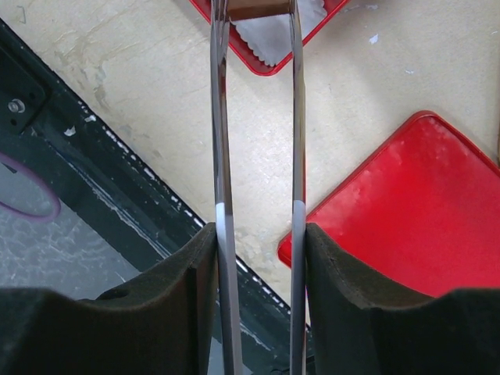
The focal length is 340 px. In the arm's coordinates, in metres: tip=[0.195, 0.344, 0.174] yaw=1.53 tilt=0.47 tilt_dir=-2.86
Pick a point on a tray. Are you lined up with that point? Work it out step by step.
Tray: pixel (426, 214)
Spot straight below the gripper: (293, 129)
Gap right in the image ~ 0.123 m
Gap up in the image ~ -0.073 m
Image right, in the arm's axes = (cos(yaw), sin(yaw)) = (cos(1.53), sin(1.53)) = (0.041, 0.999)
Image up, in the arm's axes = (-sin(yaw), cos(yaw)) = (-0.999, 0.041)
Move = gap right * image right + gap up * image up = 0.123 * (0.041, 0.999) + (-0.073) * (-0.999, 0.041) = (0.078, 0.120) m
Target = tip + move = (0.195, 0.344) + (0.078, 0.120) = (0.273, 0.464) m
Length of the move = sqrt(0.078**2 + 0.120**2) = 0.143 m
Lined up (within 0.02 m)? 0.143 >= 0.02, so no
